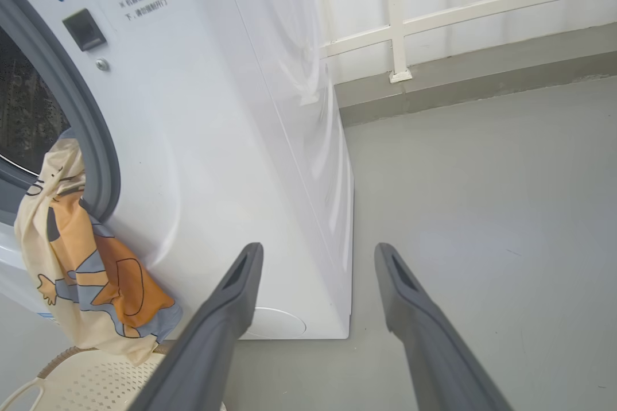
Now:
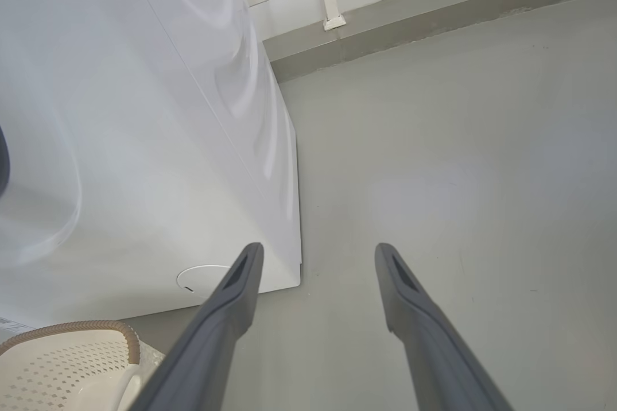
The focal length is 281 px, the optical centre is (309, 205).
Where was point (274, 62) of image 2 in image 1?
[342, 109]
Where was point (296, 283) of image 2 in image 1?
[344, 335]
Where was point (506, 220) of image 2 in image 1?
[577, 305]
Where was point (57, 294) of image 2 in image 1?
hidden
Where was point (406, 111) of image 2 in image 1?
[469, 171]
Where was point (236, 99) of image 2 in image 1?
[316, 158]
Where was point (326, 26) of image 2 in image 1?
[392, 79]
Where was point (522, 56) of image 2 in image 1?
[598, 126]
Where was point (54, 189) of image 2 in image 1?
[150, 223]
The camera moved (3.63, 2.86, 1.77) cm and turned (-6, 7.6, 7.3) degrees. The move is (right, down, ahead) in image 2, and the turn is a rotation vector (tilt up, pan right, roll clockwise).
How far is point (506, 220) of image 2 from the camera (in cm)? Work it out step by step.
Match in image 1: (577, 305)
Lens distortion: too large to triangulate
Depth by eye: about 39.3 cm
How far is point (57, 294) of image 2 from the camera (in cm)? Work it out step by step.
Match in image 1: hidden, so can't triangulate
Depth by eye: about 37.3 cm
